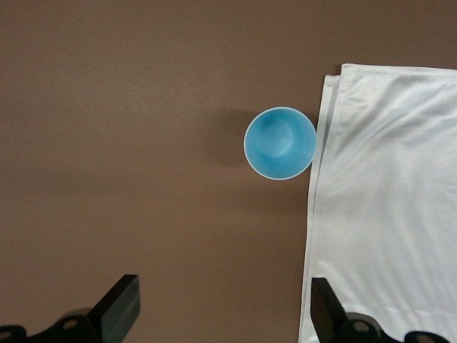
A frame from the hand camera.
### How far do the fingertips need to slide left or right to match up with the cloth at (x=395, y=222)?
right by 0.223 m

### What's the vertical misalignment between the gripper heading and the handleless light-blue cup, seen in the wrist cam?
up by 0.092 m

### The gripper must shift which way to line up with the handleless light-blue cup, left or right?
right

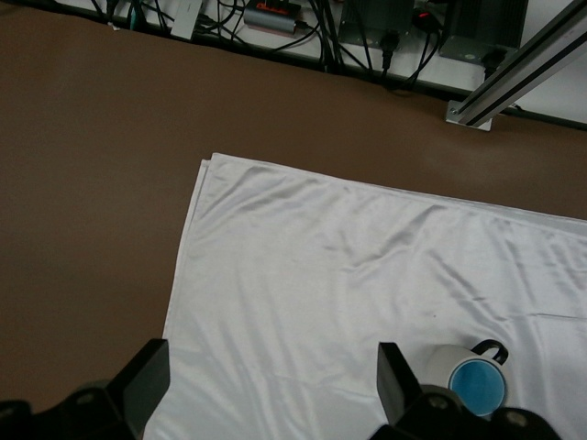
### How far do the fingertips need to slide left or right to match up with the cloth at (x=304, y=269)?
right by 0.024 m

